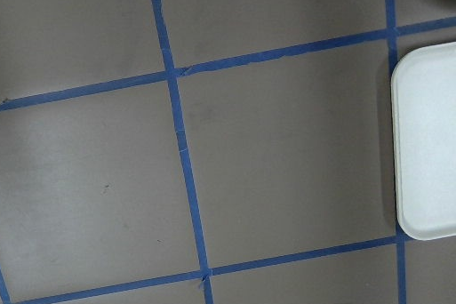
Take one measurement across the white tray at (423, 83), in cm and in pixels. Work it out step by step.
True span ~ 22.3 cm
Edges: (423, 48), (423, 239)
Span in the image = 239 - 48 = 191 px
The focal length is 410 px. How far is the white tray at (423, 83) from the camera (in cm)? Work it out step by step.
Depth = focal length * true span / span in the image = 410 * 22.3 / 191 = 47.9 cm
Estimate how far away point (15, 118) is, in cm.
45.3
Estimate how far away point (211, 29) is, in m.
0.435
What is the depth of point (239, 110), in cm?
45.7
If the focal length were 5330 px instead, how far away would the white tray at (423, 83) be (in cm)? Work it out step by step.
Depth = focal length * true span / span in the image = 5330 * 22.3 / 191 = 622.3 cm
